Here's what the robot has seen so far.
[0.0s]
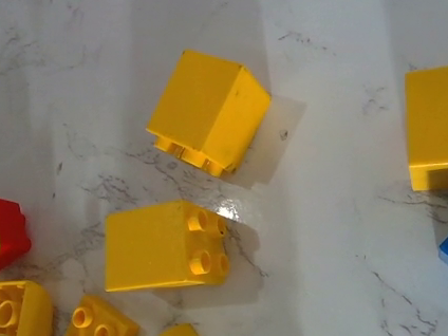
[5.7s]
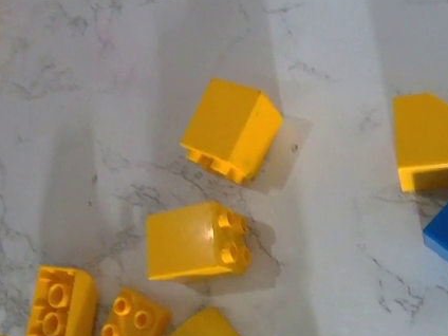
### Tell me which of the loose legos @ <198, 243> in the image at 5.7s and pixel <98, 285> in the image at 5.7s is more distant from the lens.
pixel <98, 285> in the image at 5.7s

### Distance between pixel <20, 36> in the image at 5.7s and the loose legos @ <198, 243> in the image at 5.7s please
about 28.4 cm

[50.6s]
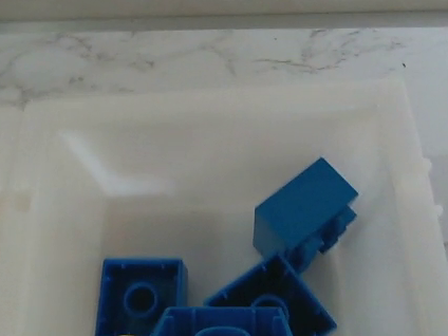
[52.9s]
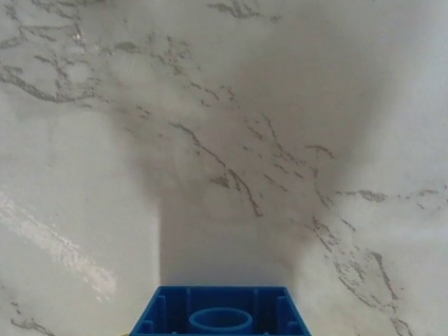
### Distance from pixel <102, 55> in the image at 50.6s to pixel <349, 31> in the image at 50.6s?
about 14.2 cm

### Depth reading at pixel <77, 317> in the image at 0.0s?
about 18.9 cm

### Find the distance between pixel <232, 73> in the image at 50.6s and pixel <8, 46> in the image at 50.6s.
about 13.8 cm

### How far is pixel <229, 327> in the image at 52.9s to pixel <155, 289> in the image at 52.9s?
about 3.0 cm

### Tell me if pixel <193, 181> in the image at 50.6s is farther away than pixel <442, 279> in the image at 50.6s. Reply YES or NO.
YES

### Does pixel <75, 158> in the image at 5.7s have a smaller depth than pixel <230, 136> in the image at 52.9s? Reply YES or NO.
NO

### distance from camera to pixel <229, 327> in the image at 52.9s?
about 7.8 cm

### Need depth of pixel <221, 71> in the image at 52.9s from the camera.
about 10.3 cm

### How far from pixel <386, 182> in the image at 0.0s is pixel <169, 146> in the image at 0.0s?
about 8.6 cm

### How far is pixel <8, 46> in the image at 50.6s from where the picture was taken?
about 25.5 cm

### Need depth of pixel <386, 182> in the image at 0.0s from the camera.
about 15.8 cm

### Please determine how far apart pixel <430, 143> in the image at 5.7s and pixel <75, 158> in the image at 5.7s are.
about 22.3 cm

